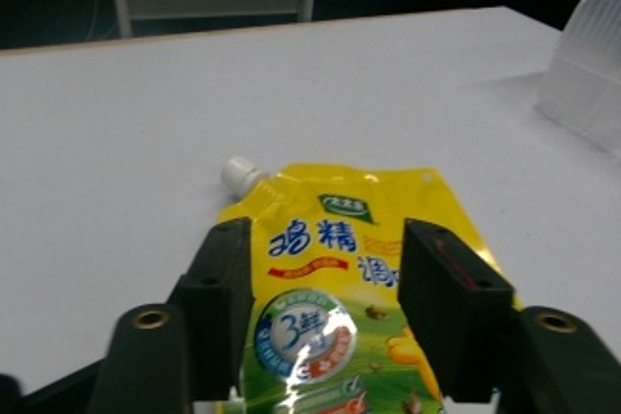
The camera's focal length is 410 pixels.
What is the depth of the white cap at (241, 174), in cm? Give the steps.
Physical span ≈ 2.1 cm
Endpoints: (229, 189), (252, 163)
Span in pixels = √((252 − 229)² + (189 − 163)²) = 35 px
Depth = focal length × physical span ÷ span in pixels = 410 × 2.1 ÷ 35 = 24.6 cm
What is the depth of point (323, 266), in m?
0.197
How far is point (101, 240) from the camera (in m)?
0.224
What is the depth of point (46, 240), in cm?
21.9
